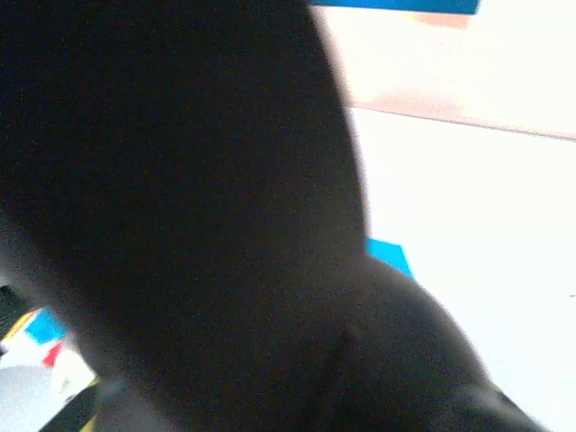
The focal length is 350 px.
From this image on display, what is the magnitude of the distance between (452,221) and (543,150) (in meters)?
0.172

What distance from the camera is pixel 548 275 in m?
0.331

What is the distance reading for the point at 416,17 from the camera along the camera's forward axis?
1.360ft

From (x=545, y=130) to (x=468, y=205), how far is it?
0.188 meters

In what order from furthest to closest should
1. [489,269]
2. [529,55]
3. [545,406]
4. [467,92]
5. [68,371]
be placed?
[467,92], [529,55], [489,269], [545,406], [68,371]

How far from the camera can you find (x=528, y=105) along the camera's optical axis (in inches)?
17.58

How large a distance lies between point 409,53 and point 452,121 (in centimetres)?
11.6

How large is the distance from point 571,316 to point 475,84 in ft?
0.960

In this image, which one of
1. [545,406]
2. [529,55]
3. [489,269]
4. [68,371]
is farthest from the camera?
[529,55]

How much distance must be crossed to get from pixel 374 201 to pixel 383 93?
18.6cm

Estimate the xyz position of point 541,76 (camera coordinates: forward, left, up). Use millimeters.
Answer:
(416, -303, 166)

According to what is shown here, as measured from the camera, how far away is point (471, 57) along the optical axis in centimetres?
42.6

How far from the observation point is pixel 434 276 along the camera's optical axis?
0.340 metres

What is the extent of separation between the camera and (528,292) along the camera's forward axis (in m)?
0.323

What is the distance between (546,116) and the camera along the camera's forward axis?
1.473 feet

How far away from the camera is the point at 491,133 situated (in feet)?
1.502

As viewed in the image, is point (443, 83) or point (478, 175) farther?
point (443, 83)

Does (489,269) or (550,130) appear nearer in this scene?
(489,269)

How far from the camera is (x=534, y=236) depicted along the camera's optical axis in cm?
35.9

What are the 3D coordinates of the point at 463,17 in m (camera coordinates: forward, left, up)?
(0.398, -0.201, 0.226)

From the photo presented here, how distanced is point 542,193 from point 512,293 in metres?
0.143

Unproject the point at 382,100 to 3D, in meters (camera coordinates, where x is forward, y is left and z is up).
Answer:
(0.506, -0.137, 0.166)
